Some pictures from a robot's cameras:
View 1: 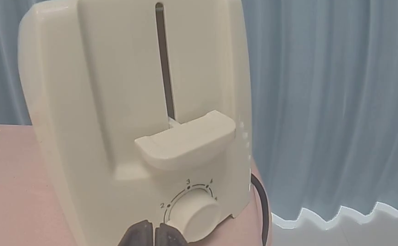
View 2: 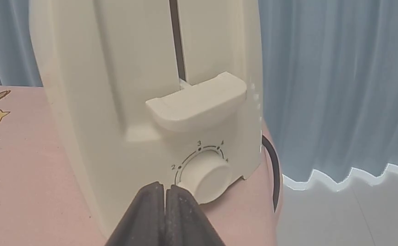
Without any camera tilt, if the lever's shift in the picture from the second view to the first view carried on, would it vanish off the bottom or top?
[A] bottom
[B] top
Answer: A
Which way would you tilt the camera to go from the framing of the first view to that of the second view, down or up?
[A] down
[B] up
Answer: A
